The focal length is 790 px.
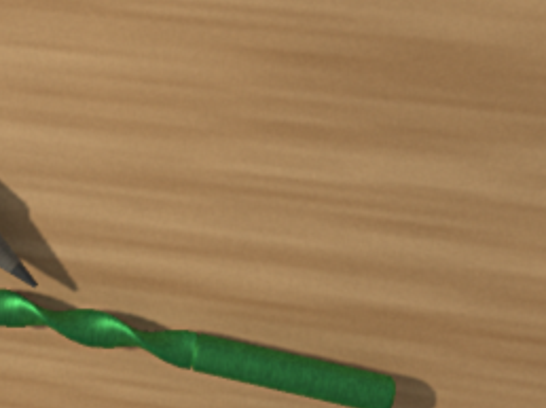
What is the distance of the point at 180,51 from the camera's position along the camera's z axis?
0.11 metres

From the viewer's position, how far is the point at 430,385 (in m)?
0.11

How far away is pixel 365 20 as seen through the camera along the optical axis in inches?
4.25

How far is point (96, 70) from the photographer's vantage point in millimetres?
108

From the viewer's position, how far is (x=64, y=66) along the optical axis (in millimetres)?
108

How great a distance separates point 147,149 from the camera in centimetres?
10.9
